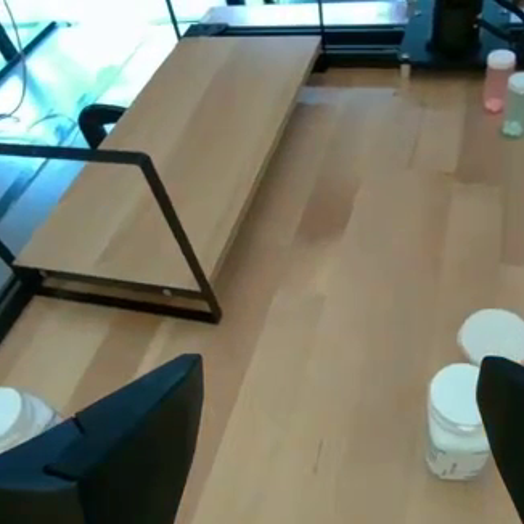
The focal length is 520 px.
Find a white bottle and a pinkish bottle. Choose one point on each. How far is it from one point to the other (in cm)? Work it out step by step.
White bottle: at (458, 442), depth ≈ 30.0 cm
Pinkish bottle: at (502, 57), depth ≈ 53.4 cm
Difference in the image plane ≈ 35.3 cm
Depth difference = 53.4 - 30.0 = 23.4 cm
Total distance = √(difference in the image plane² + depth difference²) = √(35.3² + 23.4²) = 42.4 cm
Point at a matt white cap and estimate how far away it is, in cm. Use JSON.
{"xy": [523, 81], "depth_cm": 50.5}
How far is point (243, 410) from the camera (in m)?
0.403
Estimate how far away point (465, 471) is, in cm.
33.1
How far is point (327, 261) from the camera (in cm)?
48.0
